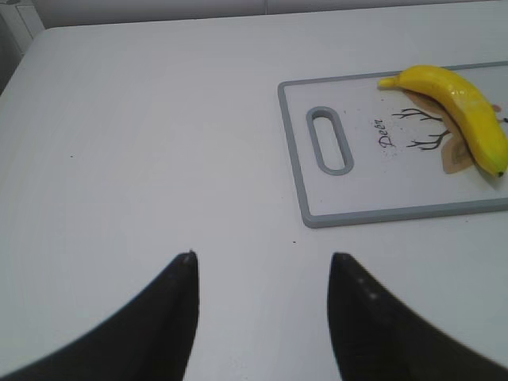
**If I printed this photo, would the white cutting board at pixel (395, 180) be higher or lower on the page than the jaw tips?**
higher

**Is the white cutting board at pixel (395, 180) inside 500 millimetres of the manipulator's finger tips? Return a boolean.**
true

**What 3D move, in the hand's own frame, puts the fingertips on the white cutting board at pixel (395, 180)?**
right by 144 millimetres, down by 74 millimetres, forward by 288 millimetres

